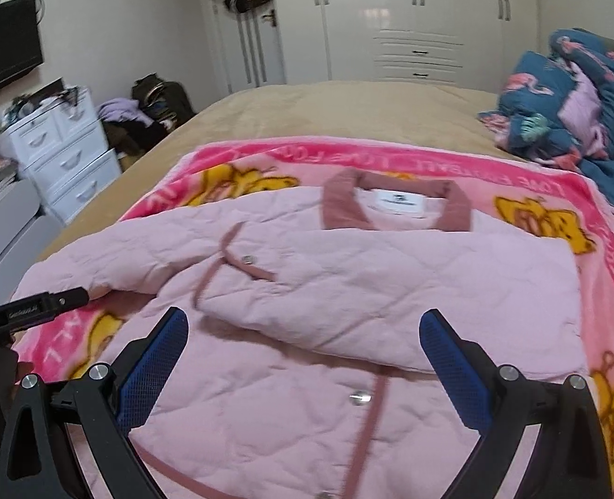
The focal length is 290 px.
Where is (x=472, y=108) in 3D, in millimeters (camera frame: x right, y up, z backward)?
(702, 582, -949)

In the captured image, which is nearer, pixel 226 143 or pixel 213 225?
pixel 213 225

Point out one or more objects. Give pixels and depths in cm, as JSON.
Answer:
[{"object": "pink quilted jacket", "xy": [306, 392], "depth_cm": 23.6}]

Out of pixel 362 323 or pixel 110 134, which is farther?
pixel 110 134

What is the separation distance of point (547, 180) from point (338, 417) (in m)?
0.682

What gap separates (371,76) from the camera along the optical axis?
2099mm

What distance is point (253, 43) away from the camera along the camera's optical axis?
7.911ft

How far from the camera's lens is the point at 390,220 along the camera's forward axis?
1.312 ft

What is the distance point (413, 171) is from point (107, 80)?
7.087ft

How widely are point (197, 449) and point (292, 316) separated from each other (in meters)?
0.154

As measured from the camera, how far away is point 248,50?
250.0cm

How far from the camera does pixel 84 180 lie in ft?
3.676

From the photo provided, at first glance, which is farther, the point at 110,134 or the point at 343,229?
the point at 110,134

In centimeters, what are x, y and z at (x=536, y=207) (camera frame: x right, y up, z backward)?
(44.8, 7.2, -41.8)

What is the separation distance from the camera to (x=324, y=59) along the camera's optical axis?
2.057 m

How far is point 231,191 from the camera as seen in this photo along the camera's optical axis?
1.773 feet

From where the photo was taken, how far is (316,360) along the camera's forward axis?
0.860ft

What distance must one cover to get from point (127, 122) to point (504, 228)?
1.793m
